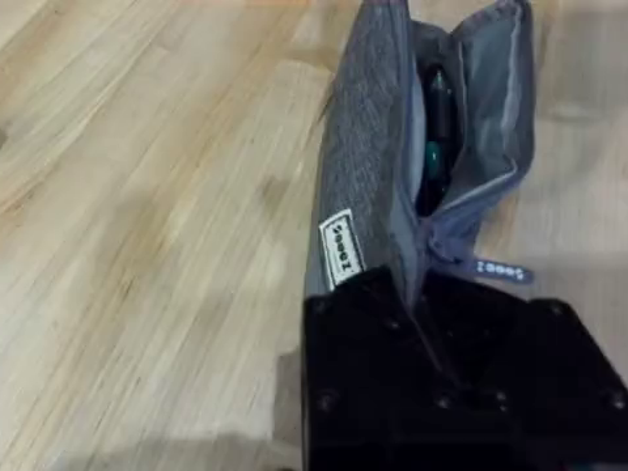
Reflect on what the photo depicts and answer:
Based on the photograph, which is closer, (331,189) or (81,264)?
(331,189)

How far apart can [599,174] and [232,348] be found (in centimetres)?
26.2

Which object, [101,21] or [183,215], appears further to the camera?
[101,21]

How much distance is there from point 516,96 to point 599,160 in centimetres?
12.8

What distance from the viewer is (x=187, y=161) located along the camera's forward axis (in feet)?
0.97

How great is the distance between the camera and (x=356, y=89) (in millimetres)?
239

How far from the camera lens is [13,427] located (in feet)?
0.71

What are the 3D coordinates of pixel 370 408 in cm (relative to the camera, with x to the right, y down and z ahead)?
(1.3, 4.0, 11.0)

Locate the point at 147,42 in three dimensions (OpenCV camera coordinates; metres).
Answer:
(-0.121, -0.140, 0.341)

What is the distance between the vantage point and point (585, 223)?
30.2 centimetres

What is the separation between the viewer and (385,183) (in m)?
0.21

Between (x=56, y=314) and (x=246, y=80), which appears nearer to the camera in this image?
(x=56, y=314)

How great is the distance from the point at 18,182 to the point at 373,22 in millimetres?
221

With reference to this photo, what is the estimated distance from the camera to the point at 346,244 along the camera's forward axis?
0.724 feet

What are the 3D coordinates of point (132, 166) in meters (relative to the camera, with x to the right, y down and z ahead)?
(-0.112, -0.042, 0.290)

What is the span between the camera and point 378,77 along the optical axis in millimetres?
227

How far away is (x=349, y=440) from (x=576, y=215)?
260 millimetres

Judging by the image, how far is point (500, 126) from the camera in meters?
0.24

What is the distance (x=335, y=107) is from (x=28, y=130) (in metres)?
0.20

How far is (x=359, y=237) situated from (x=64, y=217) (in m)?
0.17

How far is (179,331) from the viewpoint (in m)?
0.24

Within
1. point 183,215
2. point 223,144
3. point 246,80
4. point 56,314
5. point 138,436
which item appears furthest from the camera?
point 246,80

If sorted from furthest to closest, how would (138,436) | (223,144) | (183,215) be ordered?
(223,144), (183,215), (138,436)
